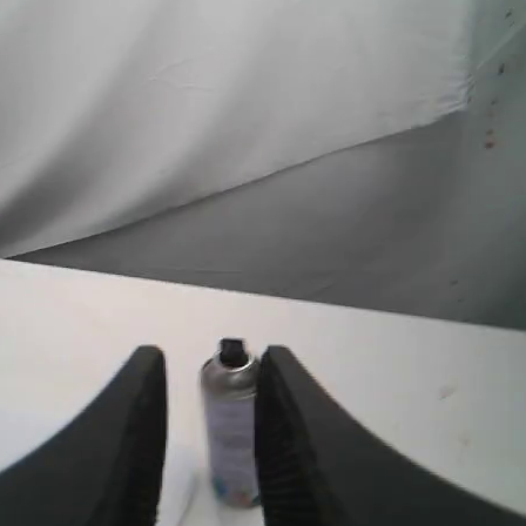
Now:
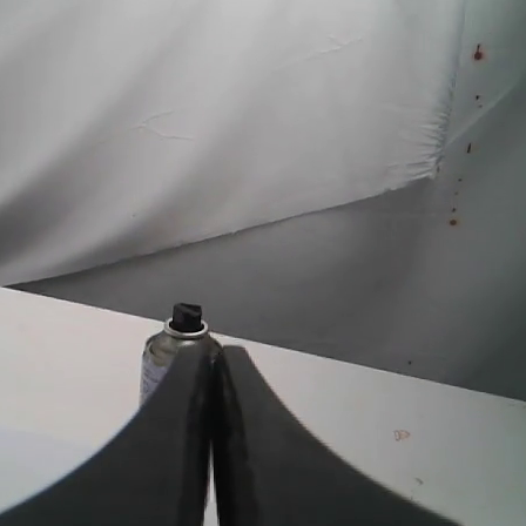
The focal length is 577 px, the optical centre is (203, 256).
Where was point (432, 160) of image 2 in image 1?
[462, 92]
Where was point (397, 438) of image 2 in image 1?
[440, 397]
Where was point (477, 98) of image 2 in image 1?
[508, 15]
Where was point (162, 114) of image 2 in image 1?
[176, 66]
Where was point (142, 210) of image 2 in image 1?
[168, 166]
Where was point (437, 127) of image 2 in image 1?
[465, 57]
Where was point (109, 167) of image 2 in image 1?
[130, 126]
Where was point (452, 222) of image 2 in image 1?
[488, 145]
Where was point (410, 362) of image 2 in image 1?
[447, 283]
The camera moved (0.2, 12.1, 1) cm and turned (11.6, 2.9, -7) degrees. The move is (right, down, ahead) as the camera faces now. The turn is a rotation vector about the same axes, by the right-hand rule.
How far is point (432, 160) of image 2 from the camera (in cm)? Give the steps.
Match in image 1: (462, 92)
Lens distortion: small
With the camera's turn undone = (462, 92) rotated by (-11.6, -2.9, 7) degrees = (431, 244)
Shift in y = 244 − 160 = 84 px
Pixels from centre = 244 − 256 = -12 px
Depth = (focal length × move down − pixels from centre × move ahead) / shift = (577 × 12.1 − (-12) × 1) / 84 = (6981.7 − (-12)) / 84 = 6993.7 / 84 = 83.3 cm
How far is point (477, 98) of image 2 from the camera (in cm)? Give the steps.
Match in image 1: (508, 15)
Lens distortion: small
With the camera's turn undone = (508, 15) rotated by (-11.6, -2.9, 7) degrees = (475, 180)
Shift in y = 180 − 98 = 82 px
Pixels from centre = 180 − 256 = -76 px
Depth = (focal length × move down − pixels from centre × move ahead) / shift = (577 × 12.1 − (-76) × 1) / 82 = (6981.7 − (-76)) / 82 = 7057.7 / 82 = 86.1 cm
